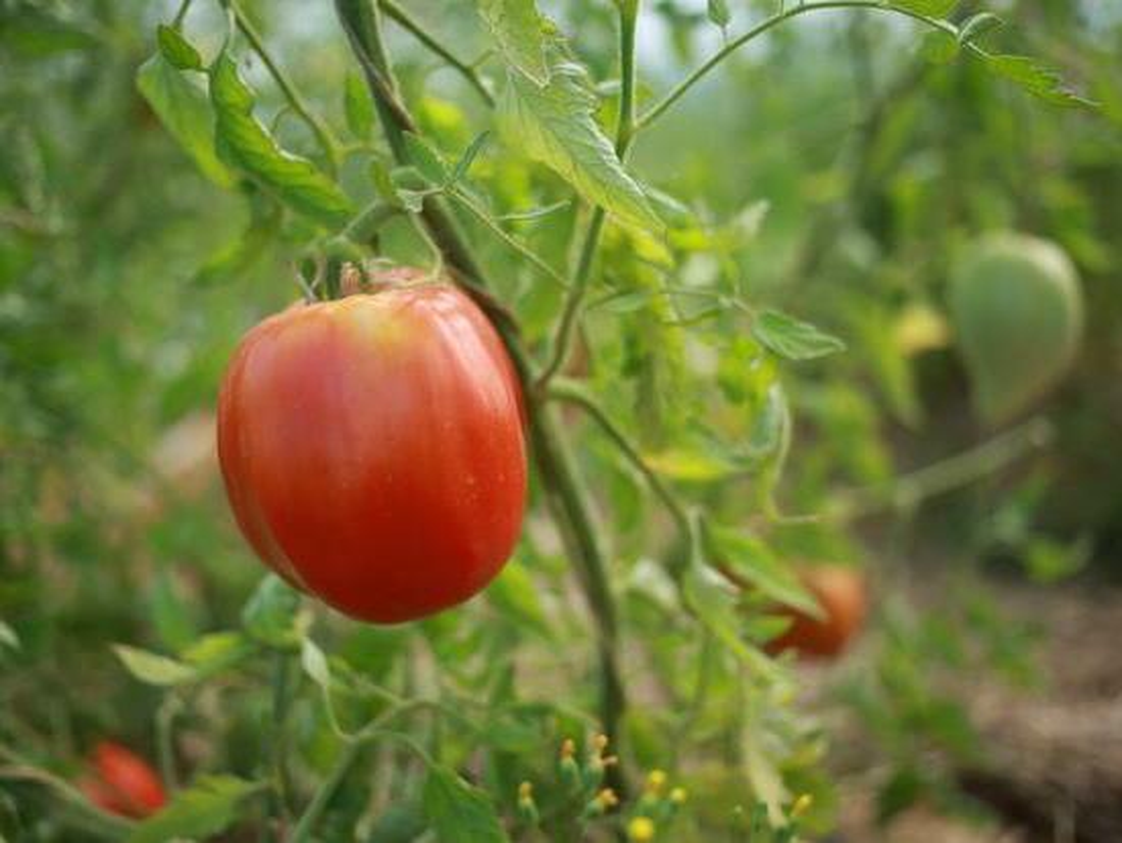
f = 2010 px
How far should the jaws open to grab the ripe red tomato at x=378, y=450, in cm? Leave out the unit. 7.6
Determine whether the green unripe tomato at x=1014, y=321 is narrower than 7 cm. Write 1 for yes and 0 for no. 1
Quick one: depth of the ripe red tomato at x=378, y=450, in cm? Leave out the unit. 50.0
From where this photo was taken, how far away is the green leaf at x=268, y=152, in cm? Leave out the unit. 52.1
Please report the distance between the lens and the green unripe tomato at x=1014, y=321. Measure in cm. Leave out the unit. 90.1
